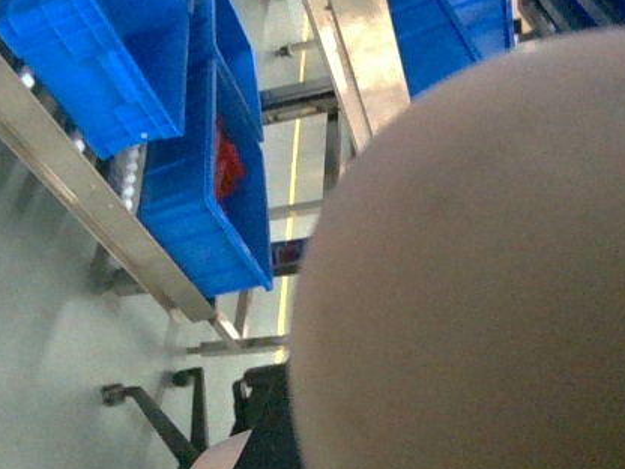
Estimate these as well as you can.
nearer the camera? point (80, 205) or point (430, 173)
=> point (430, 173)
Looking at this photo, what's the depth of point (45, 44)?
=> roughly 88.3 centimetres
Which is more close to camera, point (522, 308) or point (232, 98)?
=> point (522, 308)
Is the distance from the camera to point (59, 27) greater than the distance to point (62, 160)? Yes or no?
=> no
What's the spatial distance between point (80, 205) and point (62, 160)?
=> roughly 11.8 centimetres
